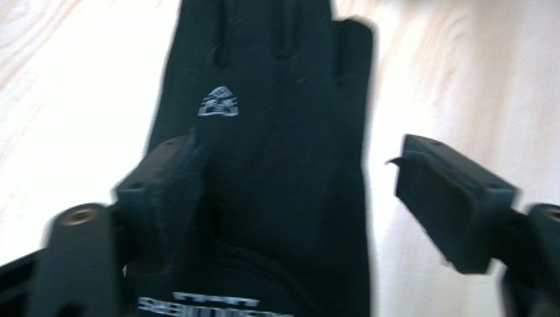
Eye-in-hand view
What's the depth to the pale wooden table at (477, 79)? around 173 millimetres
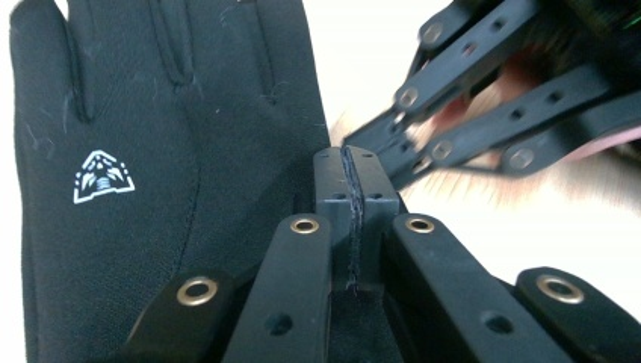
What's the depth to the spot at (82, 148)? around 116 millimetres
